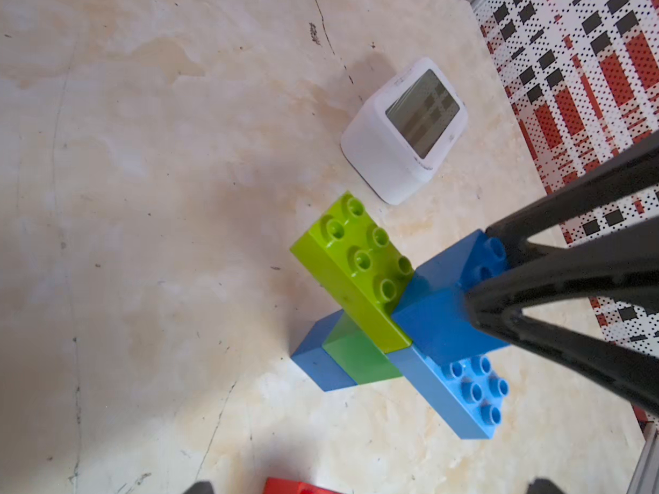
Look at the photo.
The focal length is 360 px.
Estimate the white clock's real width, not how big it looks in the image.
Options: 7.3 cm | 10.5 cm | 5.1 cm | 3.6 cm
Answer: 7.3 cm
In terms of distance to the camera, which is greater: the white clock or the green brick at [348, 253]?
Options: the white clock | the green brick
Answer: the white clock
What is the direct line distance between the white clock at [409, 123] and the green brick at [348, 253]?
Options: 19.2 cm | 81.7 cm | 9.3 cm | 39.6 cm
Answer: 19.2 cm
